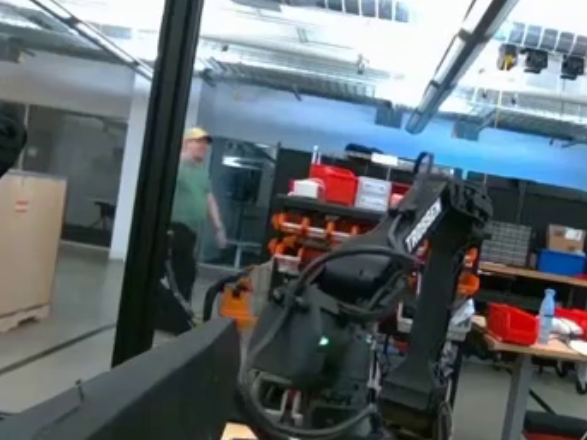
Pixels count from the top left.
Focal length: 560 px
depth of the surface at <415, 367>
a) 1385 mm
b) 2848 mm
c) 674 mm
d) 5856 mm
c) 674 mm

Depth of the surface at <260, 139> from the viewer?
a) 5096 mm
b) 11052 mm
a) 5096 mm

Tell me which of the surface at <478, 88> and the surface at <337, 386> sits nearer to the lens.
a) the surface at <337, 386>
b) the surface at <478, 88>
a) the surface at <337, 386>

